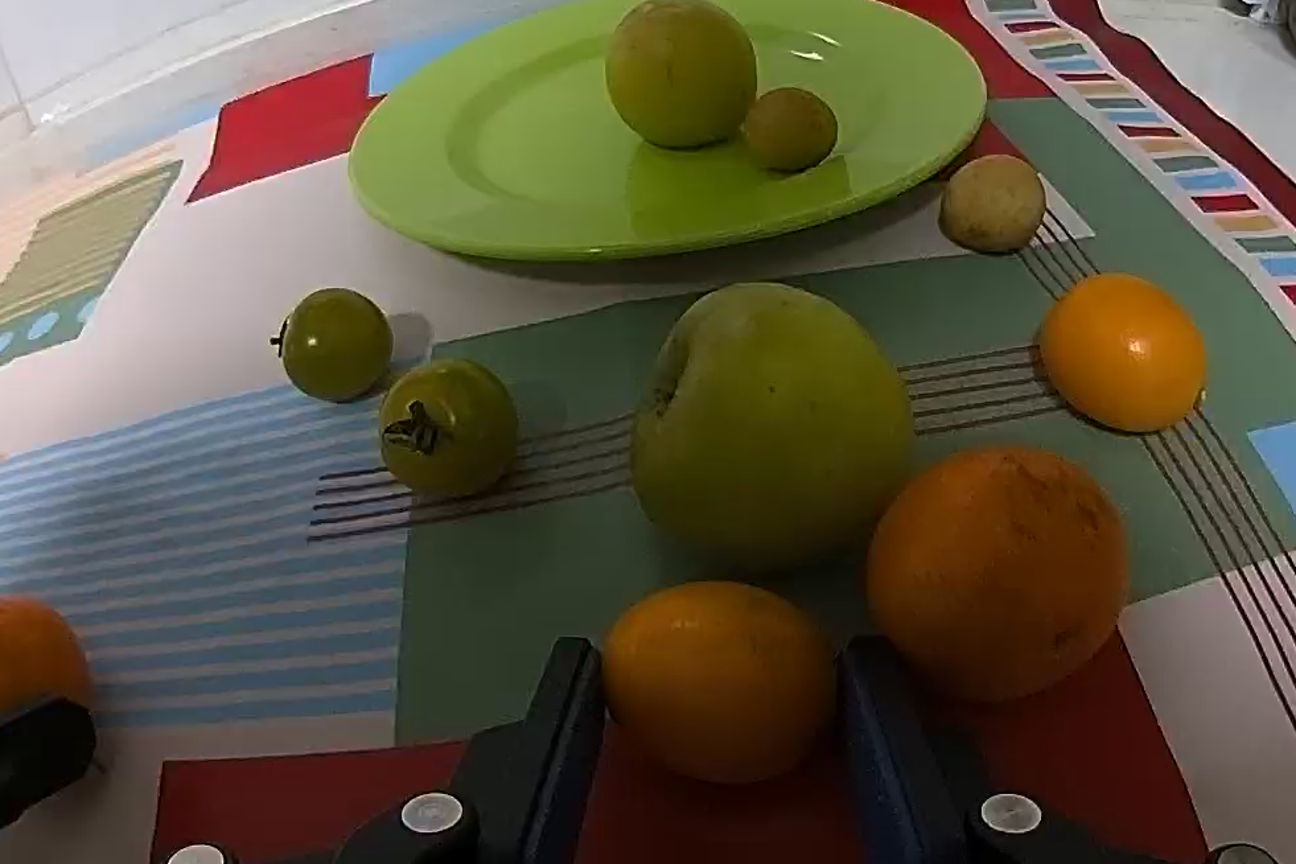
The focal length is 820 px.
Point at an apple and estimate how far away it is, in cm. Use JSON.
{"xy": [776, 416], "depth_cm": 12.3}
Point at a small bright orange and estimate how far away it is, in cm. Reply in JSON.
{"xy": [1120, 350], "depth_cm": 15.2}
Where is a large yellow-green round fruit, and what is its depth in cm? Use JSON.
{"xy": [681, 64], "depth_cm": 22.6}
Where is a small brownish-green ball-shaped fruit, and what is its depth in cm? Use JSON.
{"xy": [790, 130], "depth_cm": 22.3}
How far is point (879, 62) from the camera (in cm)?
27.4
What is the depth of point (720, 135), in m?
0.244
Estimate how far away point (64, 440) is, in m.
0.196
